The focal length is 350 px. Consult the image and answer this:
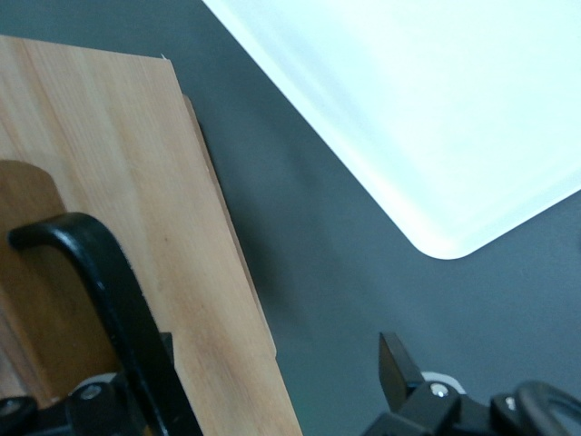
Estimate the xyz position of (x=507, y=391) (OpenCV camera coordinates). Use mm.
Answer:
(214, 174, 347)

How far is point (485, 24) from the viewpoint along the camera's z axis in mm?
262

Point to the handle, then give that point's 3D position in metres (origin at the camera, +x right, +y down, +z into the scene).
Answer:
[100,272], at (-0.057, 0.016, 0.102)

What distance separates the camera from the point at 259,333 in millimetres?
235

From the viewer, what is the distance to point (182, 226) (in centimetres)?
19.2

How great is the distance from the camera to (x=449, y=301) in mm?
342

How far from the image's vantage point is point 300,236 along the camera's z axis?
15.24 inches

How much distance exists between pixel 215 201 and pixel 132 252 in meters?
0.074

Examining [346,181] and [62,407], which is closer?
[62,407]

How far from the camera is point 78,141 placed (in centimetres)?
14.7

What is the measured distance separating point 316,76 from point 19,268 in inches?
10.95

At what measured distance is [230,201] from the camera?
16.10 inches

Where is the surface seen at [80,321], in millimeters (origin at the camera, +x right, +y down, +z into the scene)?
(-78, 38, 127)

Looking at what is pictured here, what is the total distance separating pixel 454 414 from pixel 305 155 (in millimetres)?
291

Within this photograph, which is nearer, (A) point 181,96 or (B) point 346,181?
(A) point 181,96

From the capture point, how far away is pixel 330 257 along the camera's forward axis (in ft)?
1.244

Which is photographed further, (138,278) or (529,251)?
(529,251)

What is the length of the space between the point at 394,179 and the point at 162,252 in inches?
8.84
